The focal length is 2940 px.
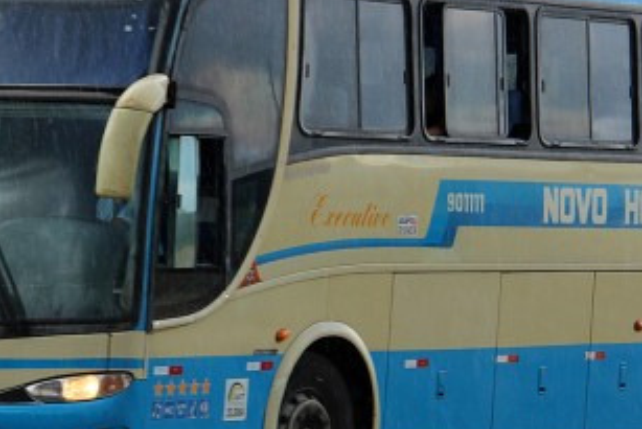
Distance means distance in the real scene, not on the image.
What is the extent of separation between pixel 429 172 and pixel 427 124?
0.97 feet

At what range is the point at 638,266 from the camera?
19.9 m

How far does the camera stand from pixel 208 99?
16044 millimetres

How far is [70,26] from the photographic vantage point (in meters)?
15.9

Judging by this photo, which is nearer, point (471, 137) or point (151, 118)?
point (151, 118)

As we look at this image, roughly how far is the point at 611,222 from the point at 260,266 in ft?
12.9

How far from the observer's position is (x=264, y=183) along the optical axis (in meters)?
16.5

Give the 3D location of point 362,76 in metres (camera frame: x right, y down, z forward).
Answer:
(0.25, -0.82, 17.41)

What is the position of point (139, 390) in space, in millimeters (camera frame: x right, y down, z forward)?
(-953, 920, 15434)

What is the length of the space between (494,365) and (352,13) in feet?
8.45

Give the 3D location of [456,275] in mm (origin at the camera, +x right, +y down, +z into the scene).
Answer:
(840, 375, 18175)

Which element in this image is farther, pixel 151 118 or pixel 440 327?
pixel 440 327

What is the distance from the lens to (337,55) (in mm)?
17220

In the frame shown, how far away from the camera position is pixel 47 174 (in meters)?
15.6

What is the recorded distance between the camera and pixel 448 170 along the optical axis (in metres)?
18.1

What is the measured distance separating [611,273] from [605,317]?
0.30m

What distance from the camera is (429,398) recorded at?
58.8 ft

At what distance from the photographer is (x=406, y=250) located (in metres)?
17.7

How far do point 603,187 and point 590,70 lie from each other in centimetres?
79

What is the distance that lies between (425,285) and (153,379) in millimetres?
2842
